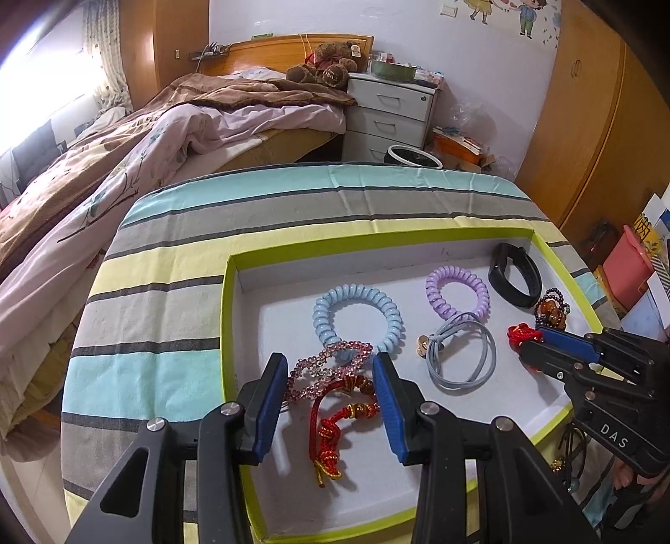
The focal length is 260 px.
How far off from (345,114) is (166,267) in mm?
1193

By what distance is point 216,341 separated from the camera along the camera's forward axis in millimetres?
143

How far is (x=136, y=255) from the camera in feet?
0.597

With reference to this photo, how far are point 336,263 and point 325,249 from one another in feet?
0.045

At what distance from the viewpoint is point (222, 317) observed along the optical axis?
4.64 inches

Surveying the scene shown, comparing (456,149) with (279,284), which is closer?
(279,284)

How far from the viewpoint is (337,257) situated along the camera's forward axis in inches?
6.56

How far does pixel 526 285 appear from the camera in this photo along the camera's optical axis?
190mm

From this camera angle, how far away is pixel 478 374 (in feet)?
0.449

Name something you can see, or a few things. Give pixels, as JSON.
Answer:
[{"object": "pink sparkly bracelet", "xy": [331, 364]}, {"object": "red cord bracelet", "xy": [331, 421]}]

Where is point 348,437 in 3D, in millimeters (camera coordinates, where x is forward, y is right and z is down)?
(114, 8, 73)

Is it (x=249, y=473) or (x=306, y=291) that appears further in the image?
(x=306, y=291)

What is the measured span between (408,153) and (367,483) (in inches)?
47.29

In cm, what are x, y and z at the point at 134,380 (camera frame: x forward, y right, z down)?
(11.6, -12.0, 5.3)

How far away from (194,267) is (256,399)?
13.9 centimetres

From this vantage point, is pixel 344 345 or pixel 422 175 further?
pixel 422 175

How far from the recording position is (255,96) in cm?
69.9

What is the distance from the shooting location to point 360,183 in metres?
0.264
